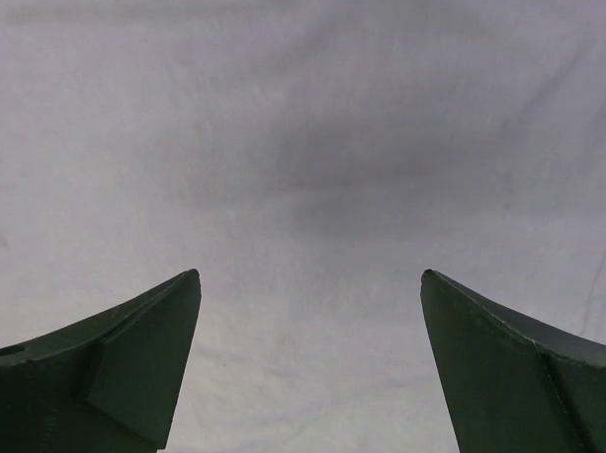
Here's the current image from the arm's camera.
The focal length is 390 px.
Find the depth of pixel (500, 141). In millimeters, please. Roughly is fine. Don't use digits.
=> one hundred fifty-eight millimetres
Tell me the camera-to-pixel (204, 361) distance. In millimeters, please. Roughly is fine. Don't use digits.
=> two hundred forty-eight millimetres
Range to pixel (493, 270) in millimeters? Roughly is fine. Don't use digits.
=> one hundred eighty-seven millimetres
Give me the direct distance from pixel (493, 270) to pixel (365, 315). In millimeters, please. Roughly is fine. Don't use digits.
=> seventy millimetres
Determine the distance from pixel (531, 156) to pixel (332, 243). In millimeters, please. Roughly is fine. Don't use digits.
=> ninety-five millimetres
